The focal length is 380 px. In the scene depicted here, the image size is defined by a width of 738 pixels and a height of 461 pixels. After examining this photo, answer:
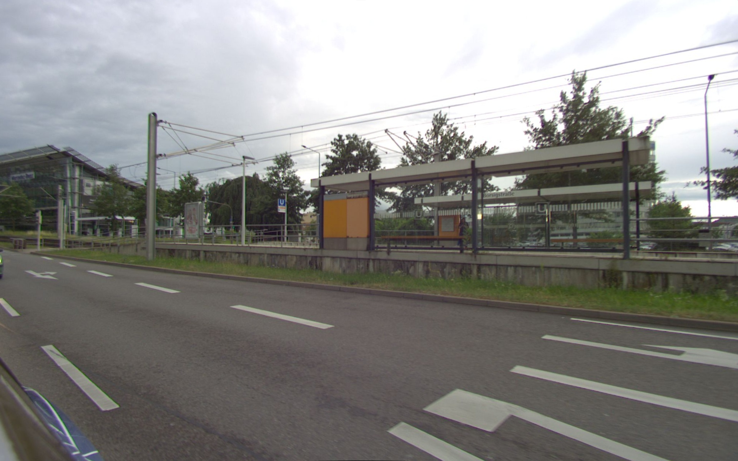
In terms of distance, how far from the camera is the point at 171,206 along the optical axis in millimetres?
59764

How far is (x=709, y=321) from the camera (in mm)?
6041

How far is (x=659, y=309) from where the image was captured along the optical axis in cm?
678

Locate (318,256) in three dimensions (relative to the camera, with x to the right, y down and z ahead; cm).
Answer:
(-168, 99, 1429)

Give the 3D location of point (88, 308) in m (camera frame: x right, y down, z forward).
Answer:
(-5.87, 1.64, 8.20)

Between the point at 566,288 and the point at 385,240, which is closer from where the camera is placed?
the point at 566,288

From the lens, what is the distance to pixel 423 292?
30.4 feet

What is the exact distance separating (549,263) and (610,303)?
230cm

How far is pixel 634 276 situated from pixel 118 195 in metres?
78.0

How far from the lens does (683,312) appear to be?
654cm

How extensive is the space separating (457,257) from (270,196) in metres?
49.3

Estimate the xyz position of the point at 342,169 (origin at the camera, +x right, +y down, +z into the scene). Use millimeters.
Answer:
(-2291, -6472, 42592)

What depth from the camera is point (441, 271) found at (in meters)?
11.4

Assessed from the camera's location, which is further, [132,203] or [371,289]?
[132,203]

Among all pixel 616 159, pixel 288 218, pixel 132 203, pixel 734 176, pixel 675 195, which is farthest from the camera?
pixel 132 203

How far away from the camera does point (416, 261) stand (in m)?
11.9

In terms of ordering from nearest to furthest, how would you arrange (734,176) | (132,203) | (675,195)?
(734,176) < (675,195) < (132,203)

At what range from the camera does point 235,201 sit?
55627 millimetres

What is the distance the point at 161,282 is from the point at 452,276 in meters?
9.15

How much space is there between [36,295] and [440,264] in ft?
35.7

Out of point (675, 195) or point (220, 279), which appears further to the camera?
point (675, 195)

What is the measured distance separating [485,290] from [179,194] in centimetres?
5911

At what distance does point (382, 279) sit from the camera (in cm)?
1139
